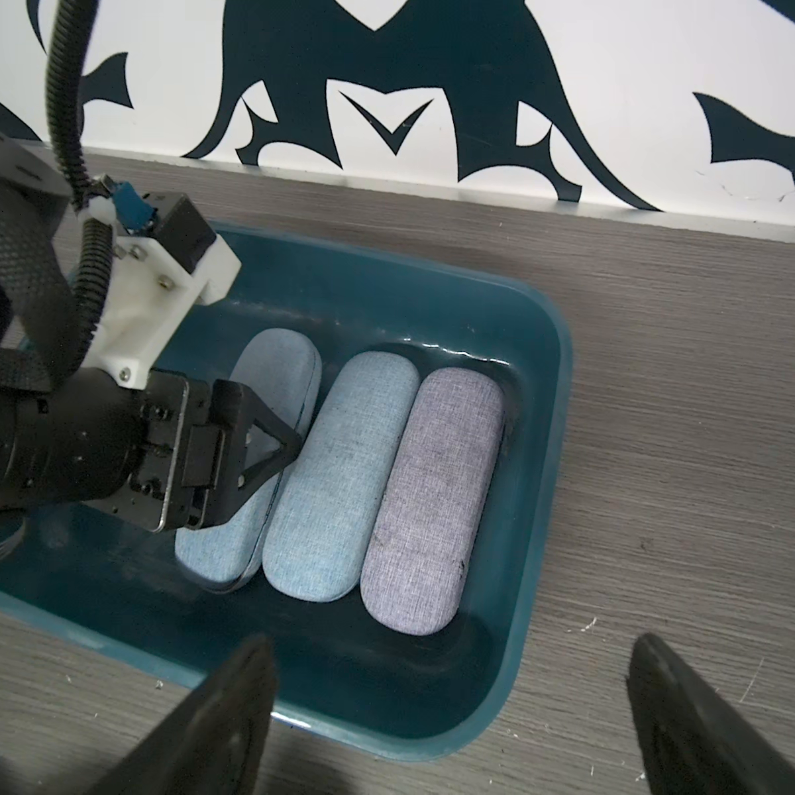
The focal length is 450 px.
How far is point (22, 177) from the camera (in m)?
0.135
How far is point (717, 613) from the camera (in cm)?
27.1
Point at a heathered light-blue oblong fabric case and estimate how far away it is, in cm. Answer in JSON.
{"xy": [329, 503], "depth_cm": 26.3}
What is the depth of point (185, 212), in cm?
21.3
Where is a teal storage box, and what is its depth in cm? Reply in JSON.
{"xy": [91, 572], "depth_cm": 29.0}
